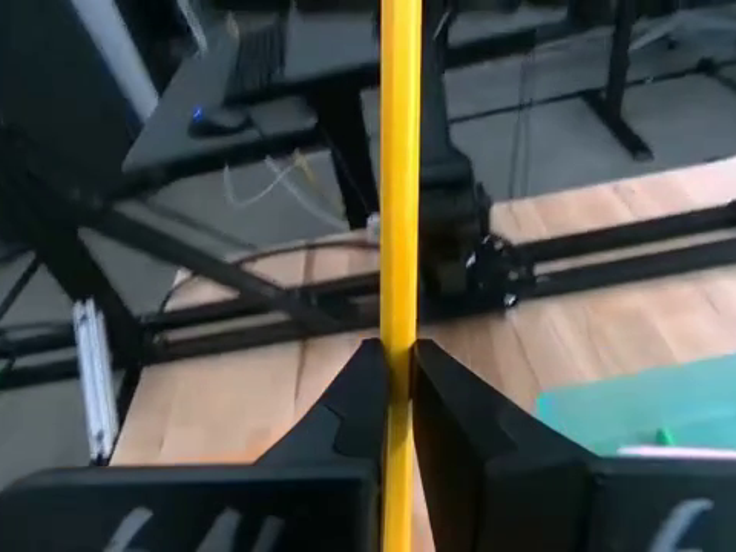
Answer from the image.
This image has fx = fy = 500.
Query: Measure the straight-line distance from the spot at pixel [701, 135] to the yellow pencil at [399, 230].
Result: about 2.685 m
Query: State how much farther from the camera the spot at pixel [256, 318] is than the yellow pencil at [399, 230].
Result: about 0.483 m
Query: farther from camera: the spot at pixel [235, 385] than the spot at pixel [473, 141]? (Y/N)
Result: N
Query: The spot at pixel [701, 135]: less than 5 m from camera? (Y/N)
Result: Y
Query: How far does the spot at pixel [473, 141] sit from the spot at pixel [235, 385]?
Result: about 2.354 m
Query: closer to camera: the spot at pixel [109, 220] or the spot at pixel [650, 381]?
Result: the spot at pixel [650, 381]
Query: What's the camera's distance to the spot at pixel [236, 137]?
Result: about 0.883 m
